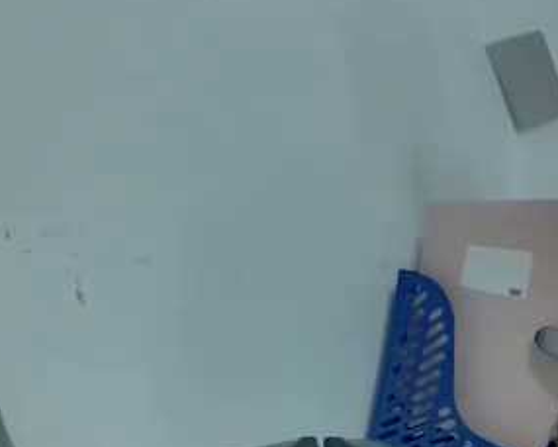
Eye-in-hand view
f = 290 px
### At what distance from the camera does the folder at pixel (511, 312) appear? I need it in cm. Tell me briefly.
The folder at pixel (511, 312) appears at a camera distance of 27.0 centimeters.

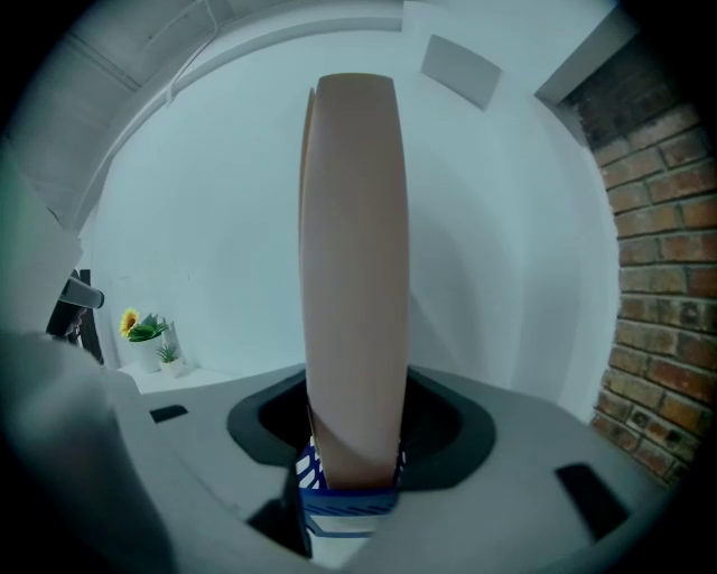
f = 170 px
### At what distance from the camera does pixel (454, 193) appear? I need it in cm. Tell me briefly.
Pixel (454, 193) appears at a camera distance of 30.2 centimeters.

